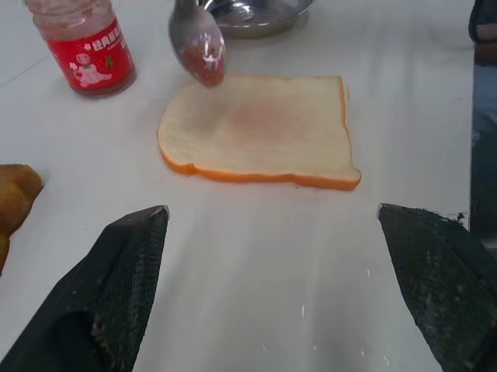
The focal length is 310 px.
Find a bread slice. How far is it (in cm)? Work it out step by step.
Pixel: (252, 128)
Edge pixels: (158, 131), (347, 133)
Size in pixels = √((347 - 158)² + (133 - 131)²) = 189 px
Actual size ≈ 13.1 cm
Distance from the camera = focal length × actual size / size in pixels = 310 × 13.1 / 189 = 21.5 cm
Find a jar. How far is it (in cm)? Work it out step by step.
Pixel: (80, 31)
Edge pixels: (52, 52), (119, 29)
Size in pixels = √((119 - 52)² + (52 - 29)²) = 71 px
Actual size ≈ 5.3 cm
Distance from the camera = focal length × actual size / size in pixels = 310 × 5.3 / 71 = 23.1 cm
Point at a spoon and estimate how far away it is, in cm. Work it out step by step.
Pixel: (196, 36)
Edge pixels: (174, 51), (220, 32)
Size in pixels = √((220 - 174)² + (51 - 32)²) = 50 px
Actual size ≈ 2.7 cm
Distance from the camera = focal length × actual size / size in pixels = 310 × 2.7 / 50 = 16.7 cm
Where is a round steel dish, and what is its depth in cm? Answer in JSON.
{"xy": [241, 18], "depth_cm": 33.6}
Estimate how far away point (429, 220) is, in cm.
7.9
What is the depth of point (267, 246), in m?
0.170
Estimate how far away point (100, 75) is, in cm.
24.2
